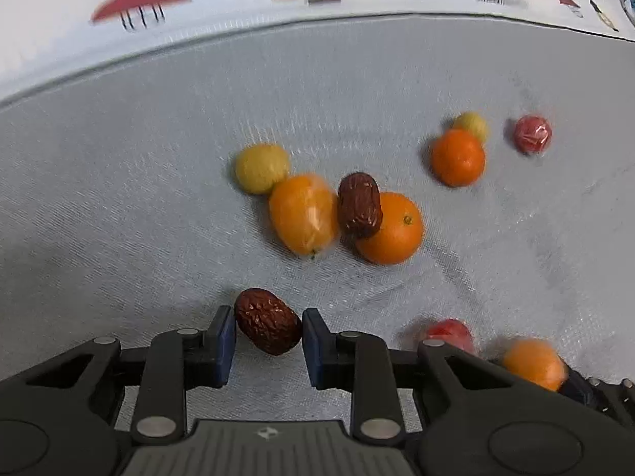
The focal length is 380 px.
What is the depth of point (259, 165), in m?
0.19
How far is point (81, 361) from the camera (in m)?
0.08
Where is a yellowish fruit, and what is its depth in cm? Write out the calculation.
Location: (263, 164)
Opposite edges: (235, 173), (289, 163)
Size in pixels = √((289 - 235)² + (173 - 163)²) = 55 px
Real size ≈ 2.9 cm
Depth = focal length · real size / size in pixels = 380 · 2.9 / 55 = 20.0 cm
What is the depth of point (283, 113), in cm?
22.6
